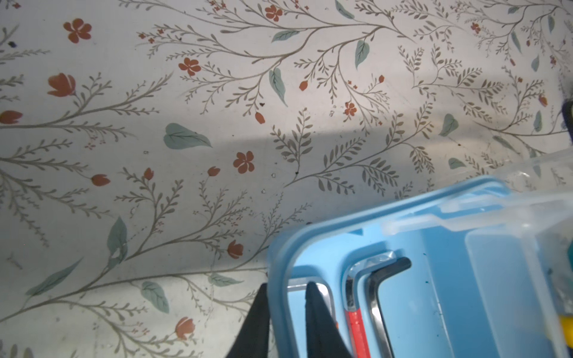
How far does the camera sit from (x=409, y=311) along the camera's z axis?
16.6cm

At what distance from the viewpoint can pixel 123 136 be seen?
0.138 metres

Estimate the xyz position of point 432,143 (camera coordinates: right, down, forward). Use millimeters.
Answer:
(149, -35, 205)

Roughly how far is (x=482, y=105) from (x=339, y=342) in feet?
0.981

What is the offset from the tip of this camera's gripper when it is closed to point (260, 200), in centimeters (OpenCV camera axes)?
(-2.0, -3.6, 6.0)

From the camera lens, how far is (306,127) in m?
0.173

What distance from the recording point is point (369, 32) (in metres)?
0.207

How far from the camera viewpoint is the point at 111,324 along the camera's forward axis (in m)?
0.121

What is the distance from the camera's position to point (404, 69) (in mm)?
211

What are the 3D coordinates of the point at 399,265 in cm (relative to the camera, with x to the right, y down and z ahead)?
(9.1, 6.6, 16.4)

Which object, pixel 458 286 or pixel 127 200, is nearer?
pixel 127 200

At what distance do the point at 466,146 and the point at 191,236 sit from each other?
0.279m

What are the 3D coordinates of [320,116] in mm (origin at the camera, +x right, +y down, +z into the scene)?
(29, -52, 178)

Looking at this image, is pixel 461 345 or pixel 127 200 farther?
pixel 461 345

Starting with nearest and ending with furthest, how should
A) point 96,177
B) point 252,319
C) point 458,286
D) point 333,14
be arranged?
point 252,319 → point 96,177 → point 458,286 → point 333,14

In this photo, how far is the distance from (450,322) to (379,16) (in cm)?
28.2

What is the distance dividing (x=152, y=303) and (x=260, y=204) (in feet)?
0.295

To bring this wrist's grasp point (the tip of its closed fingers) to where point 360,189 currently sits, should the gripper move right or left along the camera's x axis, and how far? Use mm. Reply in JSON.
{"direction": "right", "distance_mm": 65}

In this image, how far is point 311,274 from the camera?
15.1 cm

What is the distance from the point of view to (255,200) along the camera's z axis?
0.502 feet

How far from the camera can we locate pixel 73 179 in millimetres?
127

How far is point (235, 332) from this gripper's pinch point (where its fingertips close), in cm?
7.1

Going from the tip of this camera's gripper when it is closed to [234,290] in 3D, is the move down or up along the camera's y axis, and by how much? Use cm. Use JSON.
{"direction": "down", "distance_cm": 2.2}

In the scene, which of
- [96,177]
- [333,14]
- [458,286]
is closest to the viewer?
[96,177]

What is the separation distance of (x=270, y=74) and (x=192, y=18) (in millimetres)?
73

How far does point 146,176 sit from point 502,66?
40.6 centimetres

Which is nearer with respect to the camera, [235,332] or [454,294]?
[235,332]
